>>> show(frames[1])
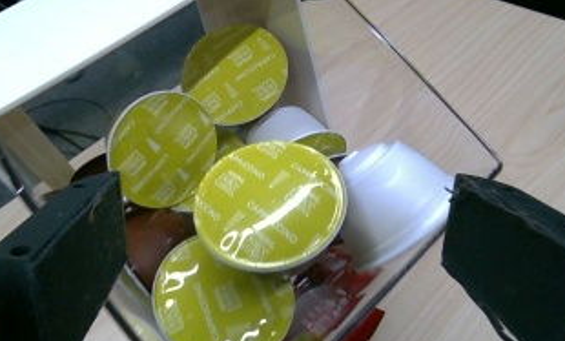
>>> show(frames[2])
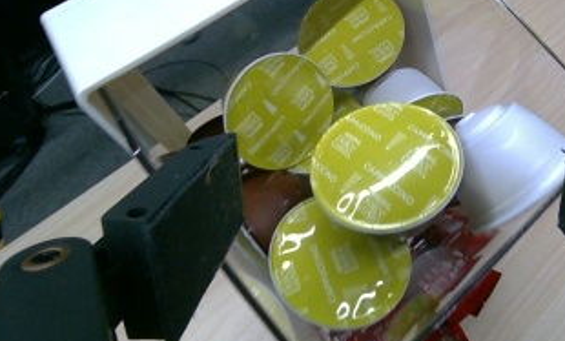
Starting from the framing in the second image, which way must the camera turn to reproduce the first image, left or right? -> right
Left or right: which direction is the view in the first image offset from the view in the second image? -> right
